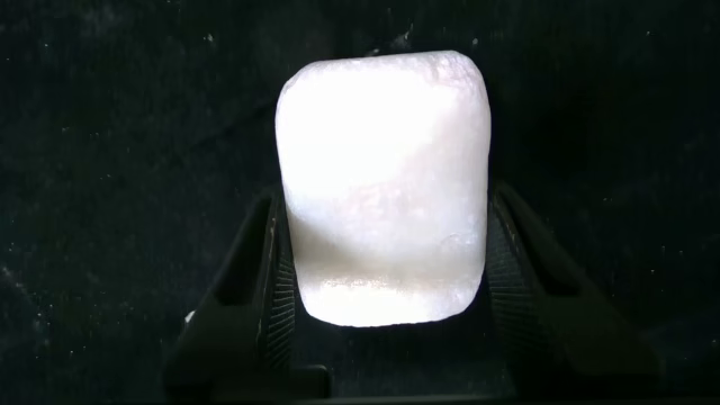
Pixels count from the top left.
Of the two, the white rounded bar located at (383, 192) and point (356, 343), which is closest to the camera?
white rounded bar located at (383, 192)
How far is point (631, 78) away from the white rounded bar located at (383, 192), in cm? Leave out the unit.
8.5
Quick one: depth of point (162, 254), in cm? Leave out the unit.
13.5
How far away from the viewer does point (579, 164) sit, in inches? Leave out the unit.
4.7
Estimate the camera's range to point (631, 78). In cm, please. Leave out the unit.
11.1
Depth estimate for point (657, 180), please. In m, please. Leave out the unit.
0.120
